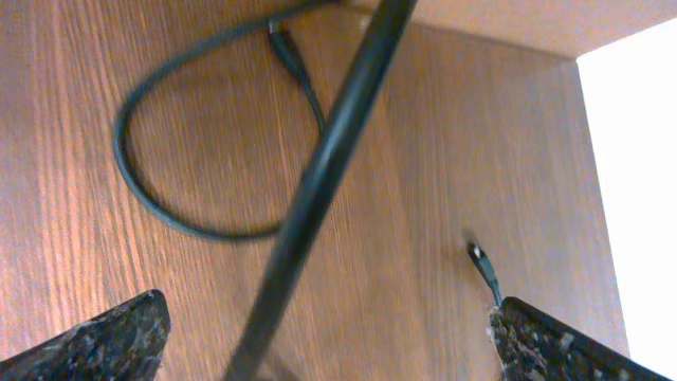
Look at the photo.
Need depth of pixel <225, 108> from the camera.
Depth: 8.0 in.
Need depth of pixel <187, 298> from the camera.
Depth: 7.1 in.
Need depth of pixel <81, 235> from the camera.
Depth: 6.2 in.
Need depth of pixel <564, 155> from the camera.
Depth: 18.1 in.
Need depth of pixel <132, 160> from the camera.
Depth: 6.8 in.
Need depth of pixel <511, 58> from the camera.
Depth: 16.1 in.
